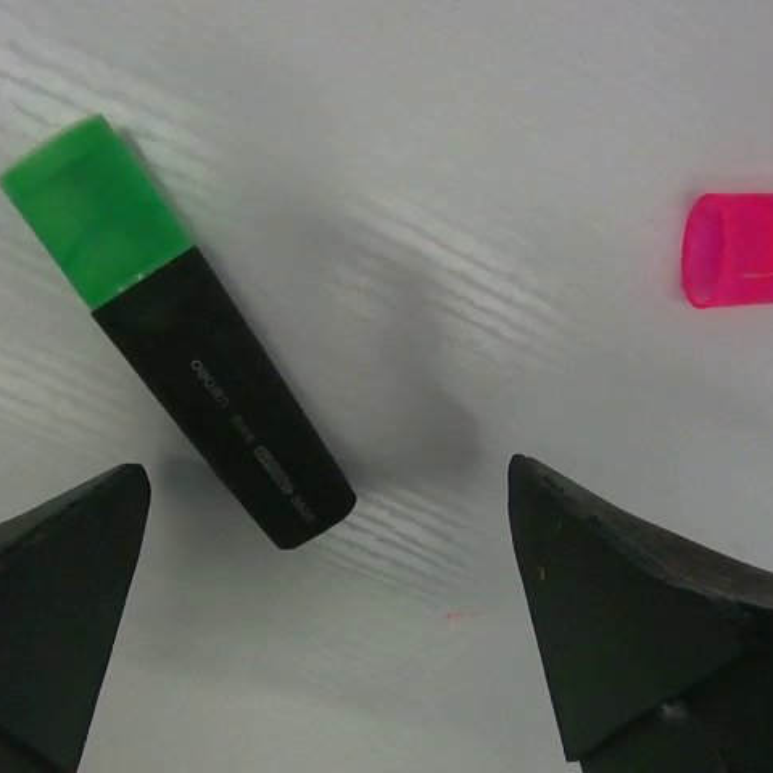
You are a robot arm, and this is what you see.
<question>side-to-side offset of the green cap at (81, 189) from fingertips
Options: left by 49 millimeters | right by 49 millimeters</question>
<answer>left by 49 millimeters</answer>
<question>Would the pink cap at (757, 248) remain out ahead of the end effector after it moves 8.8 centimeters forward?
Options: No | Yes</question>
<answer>No</answer>
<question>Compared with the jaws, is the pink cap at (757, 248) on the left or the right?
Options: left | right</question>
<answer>right</answer>
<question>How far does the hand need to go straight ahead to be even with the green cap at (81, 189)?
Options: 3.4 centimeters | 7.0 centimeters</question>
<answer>3.4 centimeters</answer>
